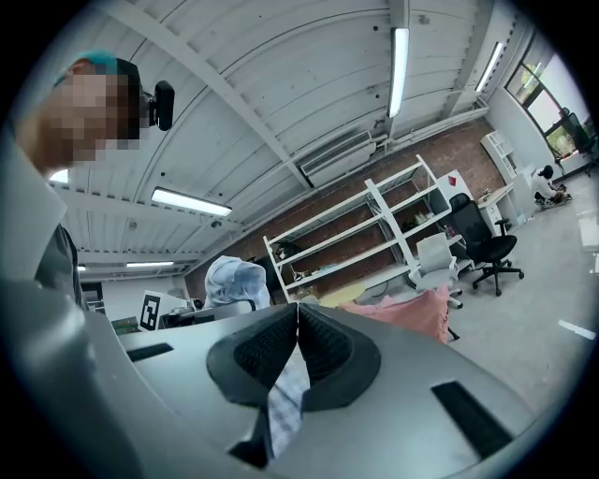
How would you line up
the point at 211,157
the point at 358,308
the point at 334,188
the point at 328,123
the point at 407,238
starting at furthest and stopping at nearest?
the point at 334,188 → the point at 407,238 → the point at 328,123 → the point at 211,157 → the point at 358,308

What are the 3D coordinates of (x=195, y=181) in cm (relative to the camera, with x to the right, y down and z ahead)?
(-151.2, -82.6, 170.8)

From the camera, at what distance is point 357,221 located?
2563 millimetres

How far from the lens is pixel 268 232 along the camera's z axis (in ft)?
10.716

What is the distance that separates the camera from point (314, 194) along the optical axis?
9.589 ft

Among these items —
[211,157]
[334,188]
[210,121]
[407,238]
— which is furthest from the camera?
[334,188]

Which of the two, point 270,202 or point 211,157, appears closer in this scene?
point 211,157

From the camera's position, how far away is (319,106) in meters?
1.407

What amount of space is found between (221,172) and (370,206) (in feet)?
8.431

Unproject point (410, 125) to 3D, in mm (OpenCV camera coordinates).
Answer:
(2403, -2425, 2101)

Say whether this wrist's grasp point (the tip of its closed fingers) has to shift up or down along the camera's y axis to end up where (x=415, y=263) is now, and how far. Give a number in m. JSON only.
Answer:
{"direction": "down", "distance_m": 0.302}

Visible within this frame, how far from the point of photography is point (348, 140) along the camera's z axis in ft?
6.282

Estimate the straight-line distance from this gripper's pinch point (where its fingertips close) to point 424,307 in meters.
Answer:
0.764

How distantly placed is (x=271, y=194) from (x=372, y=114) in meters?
2.361

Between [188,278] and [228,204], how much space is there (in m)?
4.146

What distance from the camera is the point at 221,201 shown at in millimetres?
2408

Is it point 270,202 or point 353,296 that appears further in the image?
point 270,202

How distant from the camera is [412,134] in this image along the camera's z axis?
6.128 feet

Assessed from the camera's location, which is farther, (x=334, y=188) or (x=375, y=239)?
(x=334, y=188)

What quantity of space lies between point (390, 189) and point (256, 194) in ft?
8.625

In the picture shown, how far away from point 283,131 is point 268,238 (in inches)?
87.55

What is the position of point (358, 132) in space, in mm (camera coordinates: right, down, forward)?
(1047, -1852, 2042)

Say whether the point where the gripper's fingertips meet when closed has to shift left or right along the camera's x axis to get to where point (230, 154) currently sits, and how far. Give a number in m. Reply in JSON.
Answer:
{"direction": "left", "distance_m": 0.902}

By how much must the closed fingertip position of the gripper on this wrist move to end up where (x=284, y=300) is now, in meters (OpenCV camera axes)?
(-0.313, 1.277, 2.727)

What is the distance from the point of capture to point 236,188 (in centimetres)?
227.7

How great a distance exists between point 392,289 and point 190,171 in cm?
364.2

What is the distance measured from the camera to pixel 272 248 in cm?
268.7
